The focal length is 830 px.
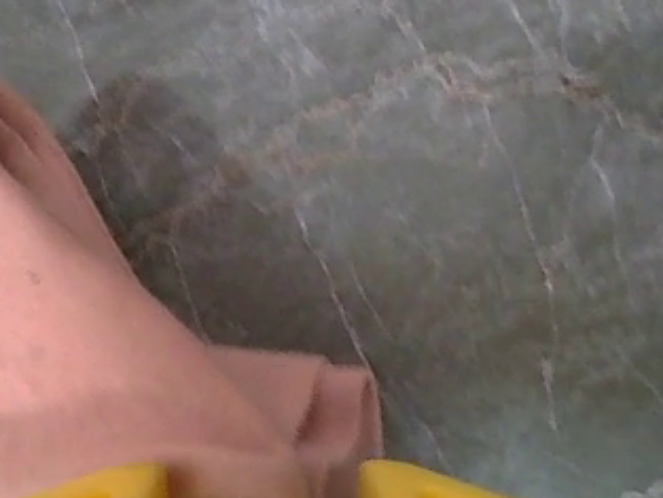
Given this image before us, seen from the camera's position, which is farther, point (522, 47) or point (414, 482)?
point (522, 47)

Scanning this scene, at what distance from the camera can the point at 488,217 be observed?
11.1 centimetres

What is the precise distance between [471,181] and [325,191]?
0.02m

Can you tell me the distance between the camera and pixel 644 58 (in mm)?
102

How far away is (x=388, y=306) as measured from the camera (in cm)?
11.7

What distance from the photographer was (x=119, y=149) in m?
0.13

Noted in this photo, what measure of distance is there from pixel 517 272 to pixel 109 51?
0.225ft

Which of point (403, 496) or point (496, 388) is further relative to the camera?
point (496, 388)

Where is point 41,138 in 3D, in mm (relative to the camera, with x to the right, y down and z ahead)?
(-43, -16, 118)

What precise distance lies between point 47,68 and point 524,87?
7.4cm

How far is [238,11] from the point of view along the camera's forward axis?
0.382ft

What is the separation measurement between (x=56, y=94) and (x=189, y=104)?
0.02 meters

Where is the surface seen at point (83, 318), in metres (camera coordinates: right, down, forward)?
(-0.032, 0.009, 0.104)

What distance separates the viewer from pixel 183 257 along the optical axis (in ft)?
0.41

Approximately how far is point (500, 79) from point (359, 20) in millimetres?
21

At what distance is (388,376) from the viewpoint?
11.9 cm

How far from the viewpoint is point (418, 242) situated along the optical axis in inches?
4.49

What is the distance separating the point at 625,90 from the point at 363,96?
0.03m

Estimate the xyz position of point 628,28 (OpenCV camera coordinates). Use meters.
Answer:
(0.036, -0.027, 0.102)

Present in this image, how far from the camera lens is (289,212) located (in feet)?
0.39

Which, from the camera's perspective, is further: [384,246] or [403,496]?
[384,246]
